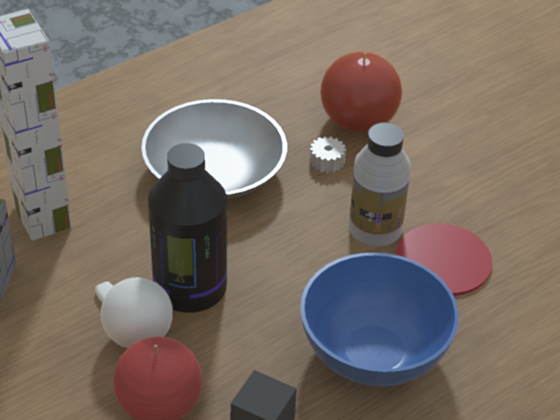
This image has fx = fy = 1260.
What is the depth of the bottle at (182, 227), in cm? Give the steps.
True size ~ 6.2 cm
Opposite edges: (150, 229), (227, 226)
Size in the image = sqrt((227 - 150)**2 + (229 - 226)**2) = 77 px
Distance = focal length * true size / size in the image = 1260 * 6.2 / 77 = 101.5 cm
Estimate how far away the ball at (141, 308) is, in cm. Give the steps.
True size ~ 5.7 cm
Opposite edges: (101, 321), (169, 299)
Size in the image = sqrt((169 - 101)**2 + (321 - 299)**2) = 71 px
Distance = focal length * true size / size in the image = 1260 * 5.7 / 71 = 101.2 cm
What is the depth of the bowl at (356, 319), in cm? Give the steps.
True size ~ 12.4 cm
Opposite edges: (302, 319), (458, 319)
Size in the image = 458 - 302 = 156 px
Distance = focal length * true size / size in the image = 1260 * 12.4 / 156 = 100.2 cm
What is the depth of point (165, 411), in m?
0.949
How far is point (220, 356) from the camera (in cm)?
103.5
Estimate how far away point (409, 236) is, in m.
1.136
